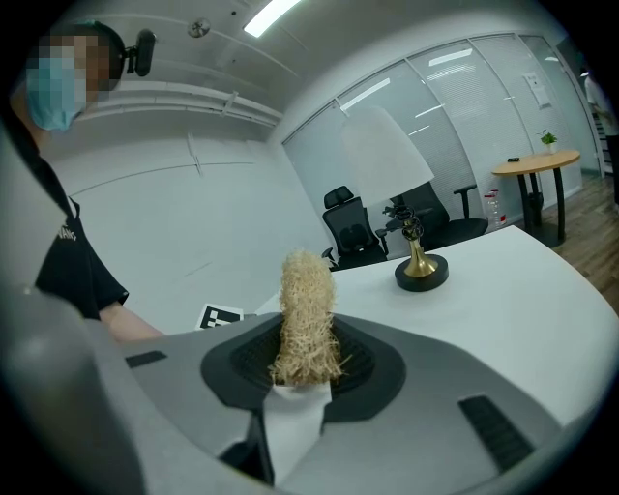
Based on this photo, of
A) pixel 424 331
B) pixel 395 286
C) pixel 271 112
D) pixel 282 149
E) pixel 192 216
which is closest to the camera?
pixel 424 331

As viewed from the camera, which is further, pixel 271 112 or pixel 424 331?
pixel 271 112

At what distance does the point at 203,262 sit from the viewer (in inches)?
46.34

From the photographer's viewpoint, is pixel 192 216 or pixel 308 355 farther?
pixel 192 216

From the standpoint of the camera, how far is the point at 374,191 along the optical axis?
0.811 ft

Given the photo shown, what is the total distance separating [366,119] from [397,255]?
2112mm

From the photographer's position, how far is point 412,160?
0.20 metres

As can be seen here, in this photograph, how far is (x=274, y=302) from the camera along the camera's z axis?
58.2cm

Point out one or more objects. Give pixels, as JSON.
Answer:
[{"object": "straw-coloured scrubber", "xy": [306, 310]}]

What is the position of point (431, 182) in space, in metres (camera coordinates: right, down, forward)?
(1.453, -0.725, 1.350)

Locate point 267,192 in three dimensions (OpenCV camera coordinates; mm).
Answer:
(-585, -716, 1960)

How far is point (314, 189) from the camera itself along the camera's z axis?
86.99 inches

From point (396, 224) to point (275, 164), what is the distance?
2.45 metres

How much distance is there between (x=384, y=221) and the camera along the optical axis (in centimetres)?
186.0

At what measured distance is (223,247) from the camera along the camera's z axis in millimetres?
1358

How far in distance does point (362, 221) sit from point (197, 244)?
5.553 ft

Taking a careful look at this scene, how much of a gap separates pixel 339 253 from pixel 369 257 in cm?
42.2

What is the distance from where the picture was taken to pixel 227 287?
4.175 ft
